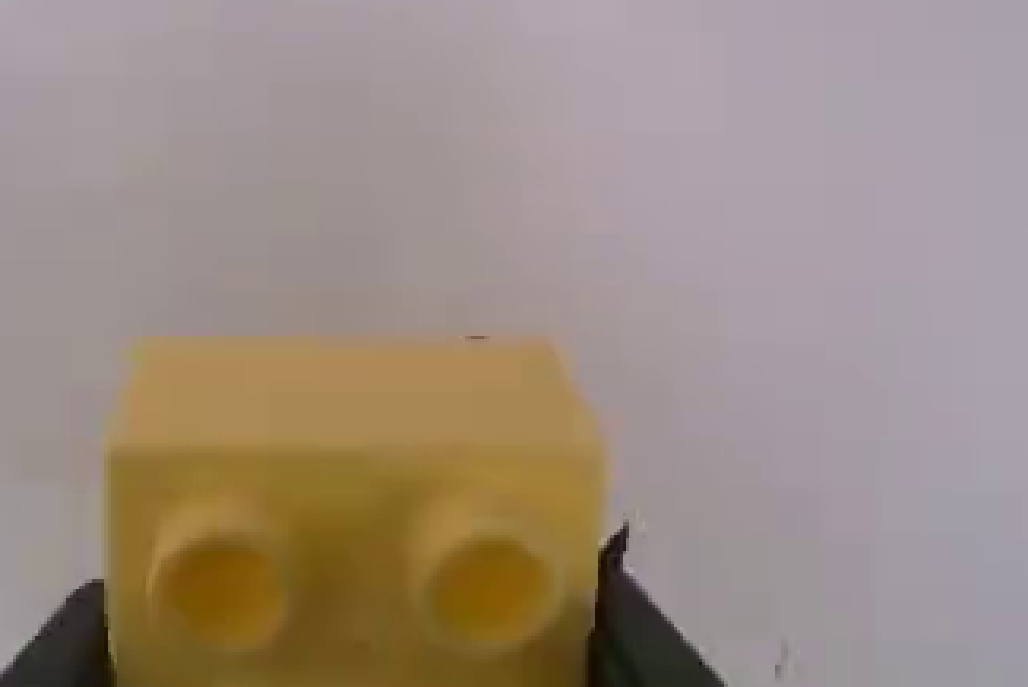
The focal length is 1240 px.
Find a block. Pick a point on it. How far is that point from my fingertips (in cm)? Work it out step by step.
Where the fingertips would meet: pixel (353, 644), depth: about 9.5 cm
Block: pixel (359, 523), depth: about 7.9 cm
Forward = object depth - fingertip depth = 7.9 - 9.5 = -1.6 cm
Right of the fingertips: about 0.0 cm
Down from the fingertips: about -1.4 cm
Straight-line distance = sqrt(forward^2 + right^2 + down^2) = sqrt((-1.6)^2 + 0.0^2 + (-1.4)^2) = 2.1 cm
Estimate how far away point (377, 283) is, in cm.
15.7
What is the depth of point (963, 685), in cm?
15.8
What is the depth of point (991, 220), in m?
0.154
